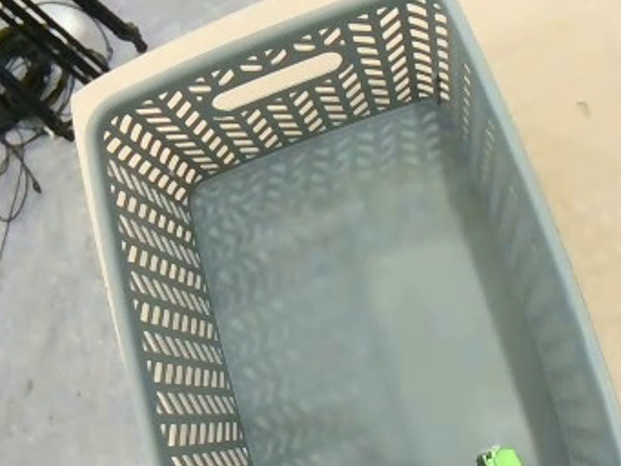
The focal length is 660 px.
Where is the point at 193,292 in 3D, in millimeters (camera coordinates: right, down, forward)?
(-77, 39, 432)

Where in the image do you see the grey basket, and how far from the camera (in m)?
[152, 301], 0.371 m

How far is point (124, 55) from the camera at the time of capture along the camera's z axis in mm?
1647

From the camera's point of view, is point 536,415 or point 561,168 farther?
point 561,168

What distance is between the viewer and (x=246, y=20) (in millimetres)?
515

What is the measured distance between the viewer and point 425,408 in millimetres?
402

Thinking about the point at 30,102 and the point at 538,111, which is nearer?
the point at 538,111

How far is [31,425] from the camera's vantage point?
1454 millimetres

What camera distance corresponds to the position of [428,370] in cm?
40.8

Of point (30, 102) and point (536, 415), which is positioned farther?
point (30, 102)

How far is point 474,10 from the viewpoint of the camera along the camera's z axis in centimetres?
47.1

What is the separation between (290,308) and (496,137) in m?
0.183

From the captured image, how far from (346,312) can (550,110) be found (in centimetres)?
20.1

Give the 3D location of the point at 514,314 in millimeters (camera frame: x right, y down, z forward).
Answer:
(130, 50, 404)

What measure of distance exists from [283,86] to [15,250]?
4.521ft

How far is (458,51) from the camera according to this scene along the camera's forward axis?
0.352 m

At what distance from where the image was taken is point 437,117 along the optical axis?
45.1cm

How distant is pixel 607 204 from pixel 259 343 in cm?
25.3
